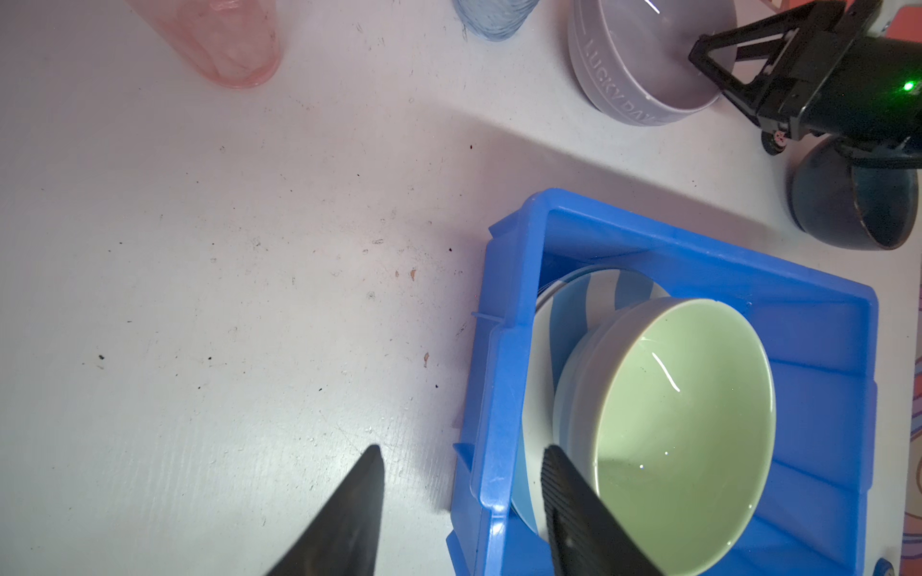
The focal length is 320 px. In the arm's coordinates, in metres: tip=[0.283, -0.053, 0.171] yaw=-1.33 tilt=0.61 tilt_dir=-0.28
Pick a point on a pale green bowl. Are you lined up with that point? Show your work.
Pale green bowl: pixel (664, 401)
Where the gripper would land, going straight down: (390, 365)
Error right in the image ≈ 0.190 m
Error up in the image ≈ -0.025 m
Image right, in the arm's axes = (cos(yaw), sin(yaw)) = (cos(-1.33), sin(-1.33)) = (0.238, -0.971)
Image up, in the arm's axes = (-sin(yaw), cos(yaw)) = (0.971, 0.238)
Move = error right × image right + error up × image up = 0.190 × (0.238, -0.971) + (-0.025) × (0.971, 0.238) = (0.021, -0.190) m
New position = tip + move = (0.283, -0.053) + (0.021, -0.190) = (0.304, -0.243) m
Distance to move = √(0.021² + (-0.190)²) = 0.191 m
Lined up (within 0.02 m)? 0.191 ≥ 0.02, so no
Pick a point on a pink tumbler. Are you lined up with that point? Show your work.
Pink tumbler: pixel (235, 58)
Where the gripper would land, going straight down: (390, 365)
Error right in the image ≈ -0.106 m
Error up in the image ≈ 0.199 m
Image right, in the arm's axes = (cos(yaw), sin(yaw)) = (cos(-1.33), sin(-1.33)) = (0.238, -0.971)
Image up, in the arm's axes = (-sin(yaw), cos(yaw)) = (0.971, 0.238)
Move = error right × image right + error up × image up = -0.106 × (0.238, -0.971) + 0.199 × (0.971, 0.238) = (0.168, 0.150) m
New position = tip + move = (0.283, -0.053) + (0.168, 0.150) = (0.451, 0.097) m
Distance to move = √(0.168² + 0.150²) = 0.225 m
Lined up (within 0.02 m)? 0.225 ≥ 0.02, so no
